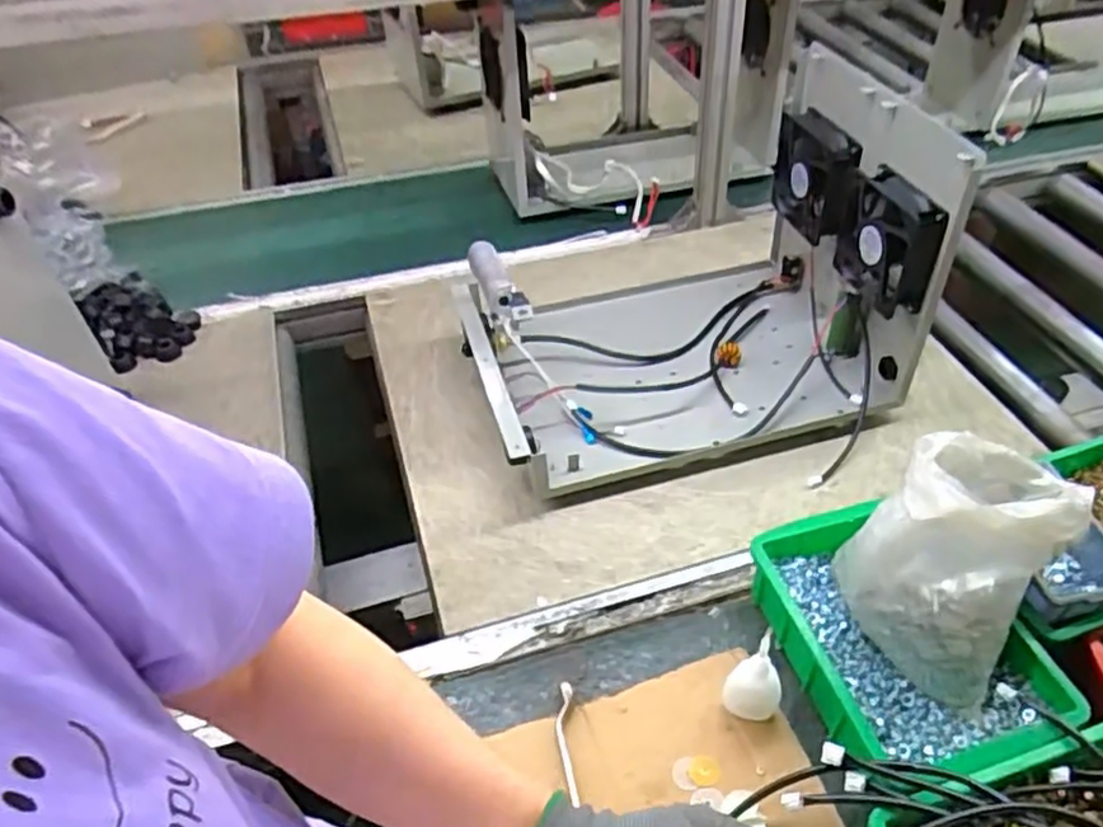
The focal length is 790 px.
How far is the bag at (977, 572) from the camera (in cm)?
62.2
